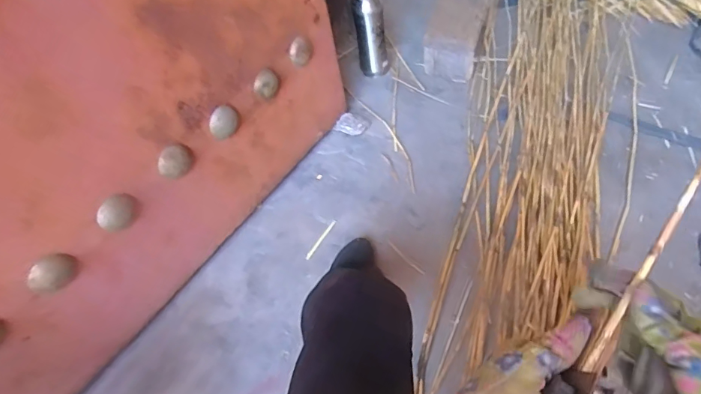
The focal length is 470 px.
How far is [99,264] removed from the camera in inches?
31.07

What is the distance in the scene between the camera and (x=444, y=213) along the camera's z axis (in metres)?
0.984

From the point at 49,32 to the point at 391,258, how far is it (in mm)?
656

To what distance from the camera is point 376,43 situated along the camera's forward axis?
1.255m

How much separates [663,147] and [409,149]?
0.608 meters

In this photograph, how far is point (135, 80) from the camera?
72.7 cm

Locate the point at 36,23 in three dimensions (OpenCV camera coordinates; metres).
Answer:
(-0.361, -0.201, 0.586)

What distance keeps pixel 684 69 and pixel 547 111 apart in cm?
46.7

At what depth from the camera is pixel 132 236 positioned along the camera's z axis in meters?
0.818

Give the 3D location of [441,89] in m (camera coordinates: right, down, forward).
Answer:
(0.253, -0.296, 1.264)

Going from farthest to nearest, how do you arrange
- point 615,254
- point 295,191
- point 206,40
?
point 295,191
point 615,254
point 206,40

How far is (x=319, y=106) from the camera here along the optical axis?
3.641ft

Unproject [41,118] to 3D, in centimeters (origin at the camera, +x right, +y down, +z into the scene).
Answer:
(-38.6, -9.9, 63.8)

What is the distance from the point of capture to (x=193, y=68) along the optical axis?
0.798 meters

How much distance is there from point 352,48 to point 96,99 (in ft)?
2.839

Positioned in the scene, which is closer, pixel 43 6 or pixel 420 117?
pixel 43 6

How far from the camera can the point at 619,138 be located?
105.3 cm

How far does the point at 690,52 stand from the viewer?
1223 millimetres

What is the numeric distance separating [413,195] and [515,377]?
0.775m

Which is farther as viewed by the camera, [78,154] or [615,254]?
[615,254]

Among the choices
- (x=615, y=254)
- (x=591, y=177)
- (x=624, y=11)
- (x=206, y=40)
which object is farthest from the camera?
(x=624, y=11)

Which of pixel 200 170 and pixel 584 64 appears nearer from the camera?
pixel 200 170

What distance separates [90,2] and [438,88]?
86.0cm
